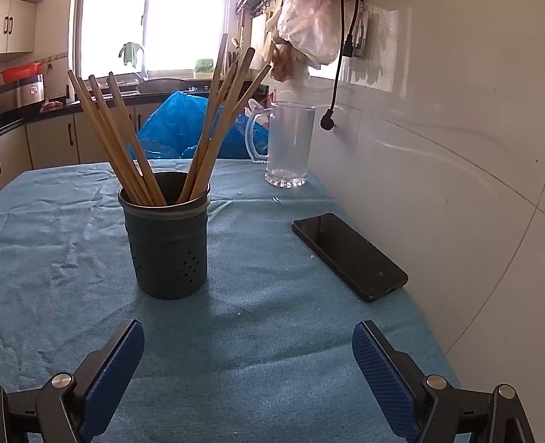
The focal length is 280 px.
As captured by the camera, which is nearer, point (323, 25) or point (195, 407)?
point (195, 407)

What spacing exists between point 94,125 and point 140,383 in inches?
8.55

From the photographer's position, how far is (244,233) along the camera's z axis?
364 millimetres

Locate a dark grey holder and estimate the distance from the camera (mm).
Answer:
[169, 243], 217 mm

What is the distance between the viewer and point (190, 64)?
176.1cm

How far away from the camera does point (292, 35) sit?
0.62 metres

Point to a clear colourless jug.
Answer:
[290,143]

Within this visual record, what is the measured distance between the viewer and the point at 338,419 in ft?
0.53

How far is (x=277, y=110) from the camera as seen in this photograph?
462 millimetres

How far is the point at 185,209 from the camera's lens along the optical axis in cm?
21.0

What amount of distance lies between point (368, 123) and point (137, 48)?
1.62 m

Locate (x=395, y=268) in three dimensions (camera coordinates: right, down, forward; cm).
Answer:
(15.1, 5.5, 31.6)

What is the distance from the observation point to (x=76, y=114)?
1190 millimetres

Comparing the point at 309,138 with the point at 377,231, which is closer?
the point at 309,138

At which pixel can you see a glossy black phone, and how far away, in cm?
[349,255], 33.7 cm

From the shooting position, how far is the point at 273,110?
46.9cm

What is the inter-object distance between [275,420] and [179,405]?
0.226ft

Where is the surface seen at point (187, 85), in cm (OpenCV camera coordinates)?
(-47.1, -79.7, 143.6)

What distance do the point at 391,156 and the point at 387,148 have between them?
0.92 inches

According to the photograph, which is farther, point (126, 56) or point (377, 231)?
point (126, 56)
